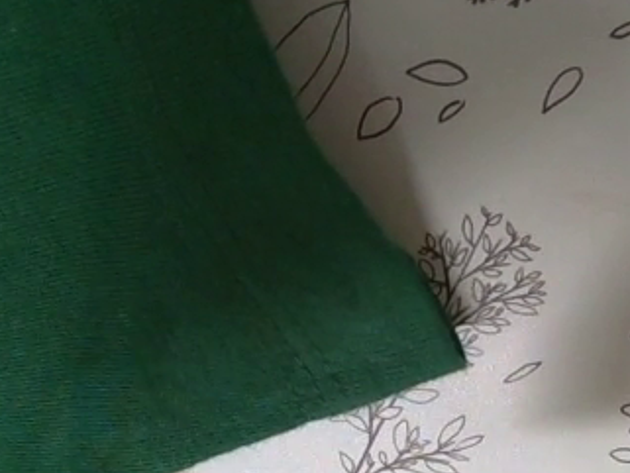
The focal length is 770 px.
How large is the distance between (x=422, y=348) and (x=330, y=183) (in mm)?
25

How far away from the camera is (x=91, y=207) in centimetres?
10.5

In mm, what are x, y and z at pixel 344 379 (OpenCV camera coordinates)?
(4, 20, 104)

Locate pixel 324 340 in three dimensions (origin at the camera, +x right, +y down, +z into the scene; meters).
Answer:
(0.001, 0.014, 0.103)

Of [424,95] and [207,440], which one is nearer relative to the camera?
[424,95]

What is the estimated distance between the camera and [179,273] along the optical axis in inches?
4.18

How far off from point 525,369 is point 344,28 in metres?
0.051

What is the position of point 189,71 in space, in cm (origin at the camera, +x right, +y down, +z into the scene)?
(-1.5, -2.0, 9.5)

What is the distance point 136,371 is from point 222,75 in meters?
0.046

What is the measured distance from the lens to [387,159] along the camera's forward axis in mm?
96

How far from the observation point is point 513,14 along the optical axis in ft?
0.285

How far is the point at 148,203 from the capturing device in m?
0.103

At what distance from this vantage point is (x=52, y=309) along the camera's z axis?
11.3cm

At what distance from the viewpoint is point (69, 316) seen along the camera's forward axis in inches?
4.44

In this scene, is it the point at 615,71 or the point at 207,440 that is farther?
the point at 207,440

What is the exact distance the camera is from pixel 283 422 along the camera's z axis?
0.358 feet

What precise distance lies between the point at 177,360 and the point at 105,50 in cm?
4.3

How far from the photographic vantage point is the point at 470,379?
0.349ft

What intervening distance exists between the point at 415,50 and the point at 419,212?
0.020m

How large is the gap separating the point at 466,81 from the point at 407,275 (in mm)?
25
